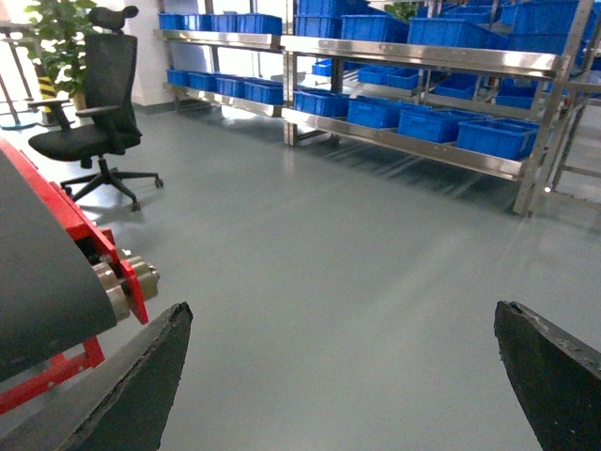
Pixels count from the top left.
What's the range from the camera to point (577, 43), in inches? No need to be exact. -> The depth is 72 in.
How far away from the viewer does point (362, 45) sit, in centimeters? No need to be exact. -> 245 cm from the camera.
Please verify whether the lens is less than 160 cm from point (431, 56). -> No.
